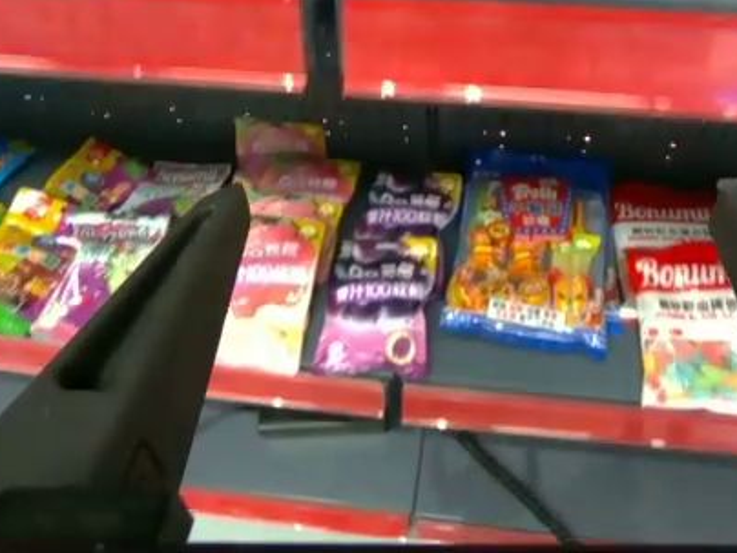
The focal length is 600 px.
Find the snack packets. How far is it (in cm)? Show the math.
Pixel: (522, 252)
Endpoints: (458, 237), (613, 262)
Span in the image = √((613 − 458)² + (262 − 237)²) = 157 px
Actual span ≈ 16.0 cm
Depth = focal length × actual span ÷ span in the image = 600 × 16.0 ÷ 157 = 61.1 cm
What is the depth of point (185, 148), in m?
0.765
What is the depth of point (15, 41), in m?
0.265
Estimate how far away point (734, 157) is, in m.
0.678
